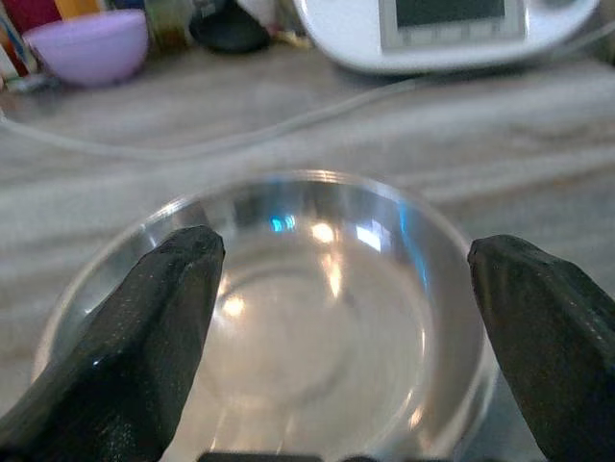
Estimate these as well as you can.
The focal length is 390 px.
distance from camera to the surface at (272, 375) (meters): 0.148
depth reading for the surface at (545, 97) (meters): 0.316
the surface at (552, 96) range from camera (meters): 0.317
